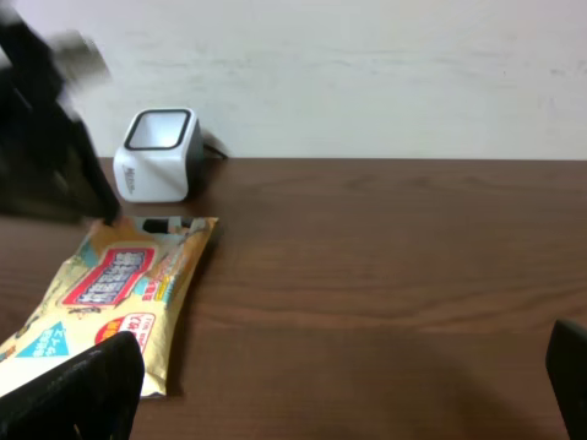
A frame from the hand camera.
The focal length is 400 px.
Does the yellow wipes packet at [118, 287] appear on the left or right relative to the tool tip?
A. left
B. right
A. left
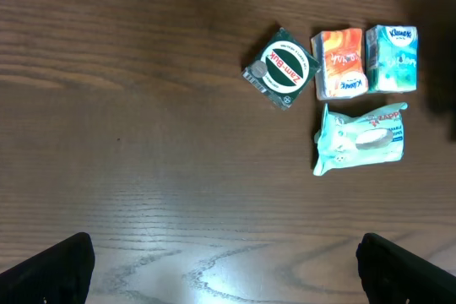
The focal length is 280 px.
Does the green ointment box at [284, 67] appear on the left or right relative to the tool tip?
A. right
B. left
A. right
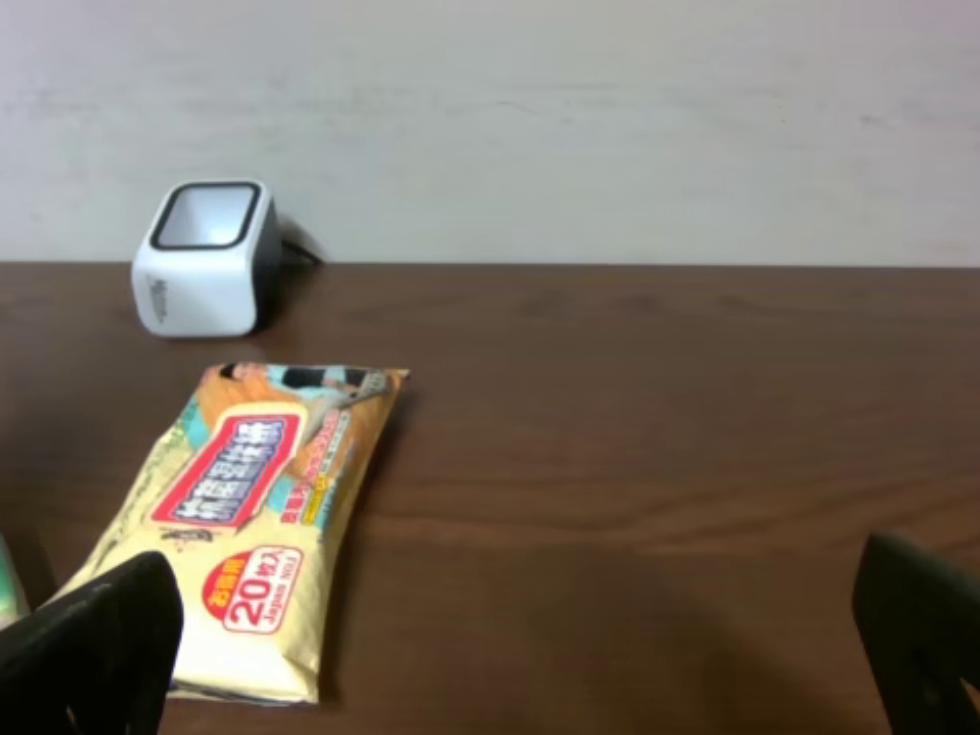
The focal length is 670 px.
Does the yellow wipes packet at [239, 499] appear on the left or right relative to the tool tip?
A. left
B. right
A. left
